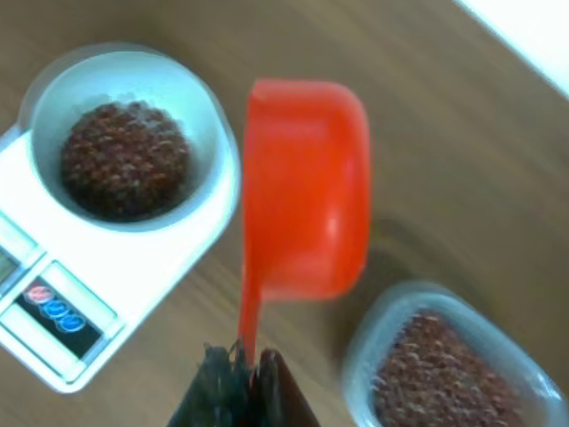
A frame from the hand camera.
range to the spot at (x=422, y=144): 18.0 inches
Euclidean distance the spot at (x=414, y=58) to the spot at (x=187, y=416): 18.7 inches
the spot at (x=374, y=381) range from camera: 13.0 inches
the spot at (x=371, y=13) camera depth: 18.5 inches
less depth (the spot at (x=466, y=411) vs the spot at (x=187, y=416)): the spot at (x=187, y=416)
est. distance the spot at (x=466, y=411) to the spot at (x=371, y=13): 14.6 inches
